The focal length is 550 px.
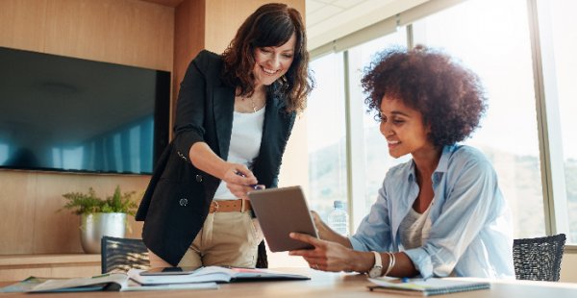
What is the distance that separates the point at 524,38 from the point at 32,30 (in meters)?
3.17

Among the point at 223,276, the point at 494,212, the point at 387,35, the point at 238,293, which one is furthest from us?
the point at 387,35

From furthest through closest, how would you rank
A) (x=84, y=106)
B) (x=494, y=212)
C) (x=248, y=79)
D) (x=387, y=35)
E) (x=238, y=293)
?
(x=387, y=35), (x=84, y=106), (x=248, y=79), (x=494, y=212), (x=238, y=293)

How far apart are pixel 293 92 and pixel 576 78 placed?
2.41 m

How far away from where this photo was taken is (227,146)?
158 centimetres

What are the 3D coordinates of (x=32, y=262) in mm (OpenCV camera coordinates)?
(-1385, 616, 2963)

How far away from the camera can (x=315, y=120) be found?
5.35 metres

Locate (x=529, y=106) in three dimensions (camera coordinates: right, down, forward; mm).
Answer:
(1572, -279, 3576)

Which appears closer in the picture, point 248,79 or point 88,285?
point 88,285

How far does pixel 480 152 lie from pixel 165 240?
0.85 m

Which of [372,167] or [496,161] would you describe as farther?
[372,167]

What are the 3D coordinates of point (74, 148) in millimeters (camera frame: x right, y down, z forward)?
(-1319, -3, 3379)

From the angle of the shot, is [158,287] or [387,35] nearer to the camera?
[158,287]

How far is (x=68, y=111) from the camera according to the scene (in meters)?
3.38

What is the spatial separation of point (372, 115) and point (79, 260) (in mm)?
2055

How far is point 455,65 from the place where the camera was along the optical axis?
149 cm

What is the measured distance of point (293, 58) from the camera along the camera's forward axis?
5.67ft

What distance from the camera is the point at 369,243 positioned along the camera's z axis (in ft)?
5.16

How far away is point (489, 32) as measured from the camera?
12.8ft

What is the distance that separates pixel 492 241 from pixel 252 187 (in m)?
0.59

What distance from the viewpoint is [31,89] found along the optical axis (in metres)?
3.28

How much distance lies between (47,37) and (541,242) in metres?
3.06

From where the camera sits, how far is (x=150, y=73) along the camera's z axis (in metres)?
3.68
